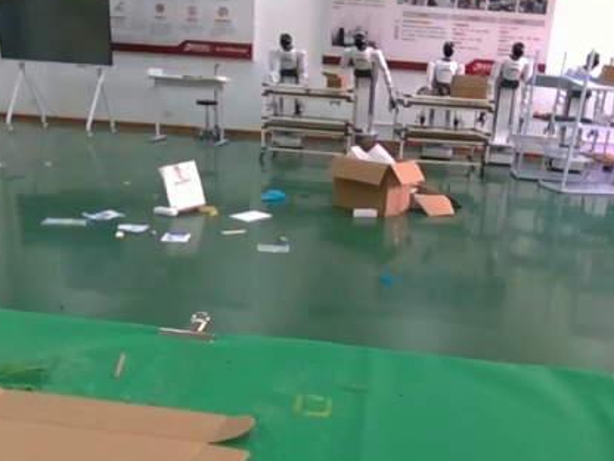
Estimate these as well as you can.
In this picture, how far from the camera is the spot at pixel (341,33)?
19.4 feet
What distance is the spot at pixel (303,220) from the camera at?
13.8 feet
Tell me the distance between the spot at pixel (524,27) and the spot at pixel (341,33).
5.8 feet
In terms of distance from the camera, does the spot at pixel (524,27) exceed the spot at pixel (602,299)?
Yes
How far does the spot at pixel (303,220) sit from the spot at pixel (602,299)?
6.9 feet
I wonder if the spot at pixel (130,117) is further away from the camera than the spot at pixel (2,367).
Yes
